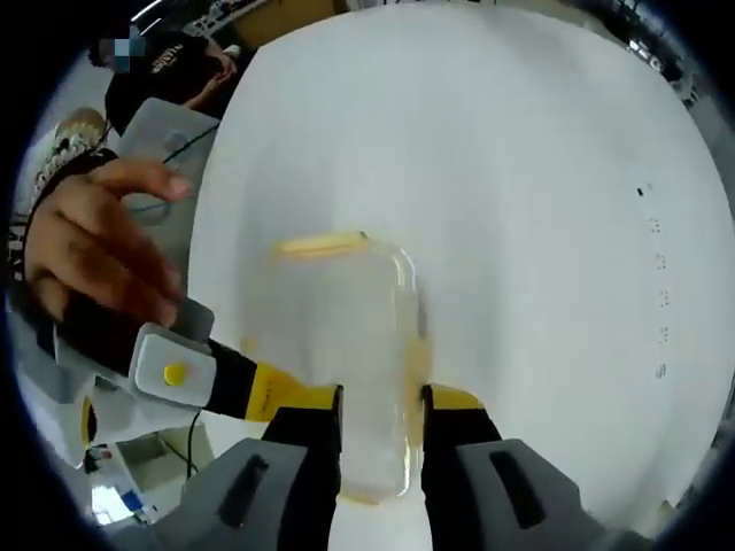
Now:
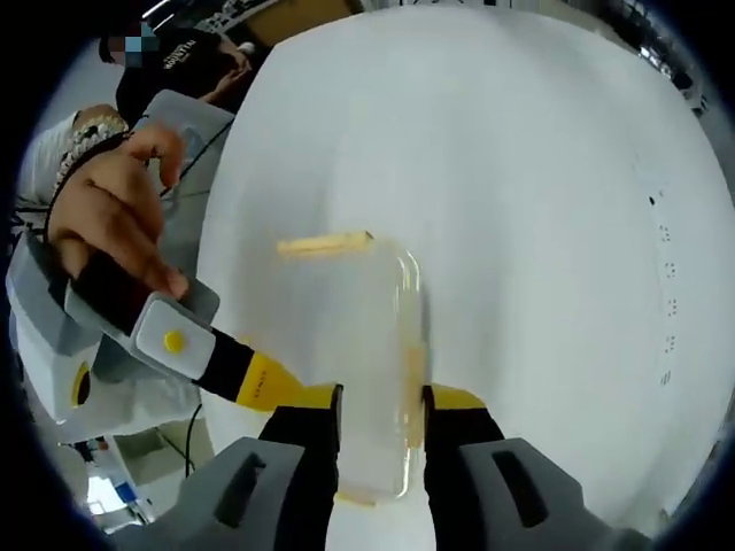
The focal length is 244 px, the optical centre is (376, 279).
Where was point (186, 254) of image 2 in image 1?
[179, 257]
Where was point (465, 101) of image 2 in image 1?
[454, 97]
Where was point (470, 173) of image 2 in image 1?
[461, 170]
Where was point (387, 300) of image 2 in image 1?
[383, 300]
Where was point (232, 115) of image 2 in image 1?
[217, 120]
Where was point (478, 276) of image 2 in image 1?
[473, 272]
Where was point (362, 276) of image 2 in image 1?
[357, 276]
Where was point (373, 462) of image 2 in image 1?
[378, 461]
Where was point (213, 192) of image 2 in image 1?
[200, 198]
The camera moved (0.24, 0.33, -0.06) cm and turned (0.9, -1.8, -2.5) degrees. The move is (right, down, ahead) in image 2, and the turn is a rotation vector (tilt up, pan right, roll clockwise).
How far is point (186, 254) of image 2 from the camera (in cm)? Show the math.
Match in image 1: (179, 257)
Lens distortion: too large to triangulate
Depth by eye ≈ 29.0 cm
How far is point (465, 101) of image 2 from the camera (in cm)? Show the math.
Match in image 1: (454, 97)
Lens distortion: too large to triangulate
Depth by eye ≈ 19.8 cm
